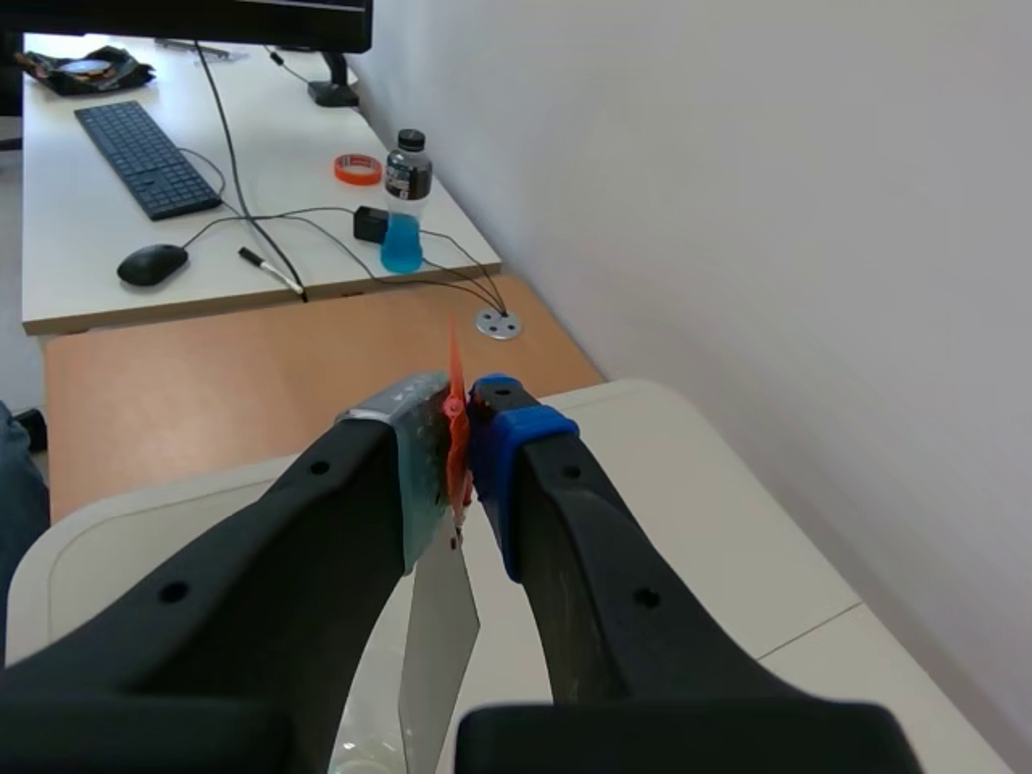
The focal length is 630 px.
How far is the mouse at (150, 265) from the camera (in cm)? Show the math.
True span ≈ 9.8 cm
Endpoints: (120, 278), (186, 251)
Span in pixels = sqrt((186 - 120)^2 + (278 - 251)^2) = 71 px
Depth = focal length * true span / span in pixels = 630 * 9.8 / 71 = 87.0 cm
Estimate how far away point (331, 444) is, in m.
0.095
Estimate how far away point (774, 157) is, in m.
0.634
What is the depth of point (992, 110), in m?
0.467
